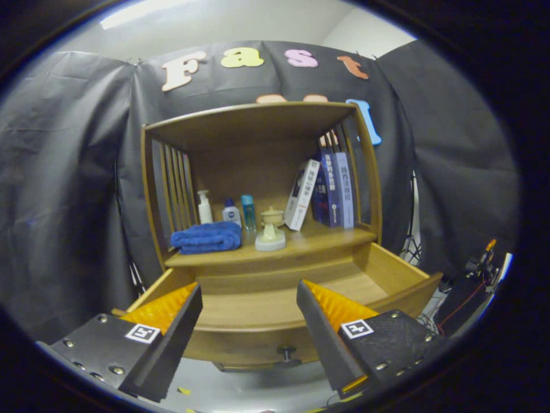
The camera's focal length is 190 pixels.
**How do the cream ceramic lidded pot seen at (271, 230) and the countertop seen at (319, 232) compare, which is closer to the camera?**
It's the cream ceramic lidded pot.

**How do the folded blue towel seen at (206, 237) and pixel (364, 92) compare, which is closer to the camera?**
It's the folded blue towel seen at (206, 237).

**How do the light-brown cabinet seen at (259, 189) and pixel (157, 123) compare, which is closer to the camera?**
It's pixel (157, 123).

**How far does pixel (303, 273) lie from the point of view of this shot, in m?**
Looks like 0.492 metres.

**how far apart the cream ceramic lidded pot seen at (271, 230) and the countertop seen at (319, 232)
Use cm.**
It's about 16.2 centimetres.

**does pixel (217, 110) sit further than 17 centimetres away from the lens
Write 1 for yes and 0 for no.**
1

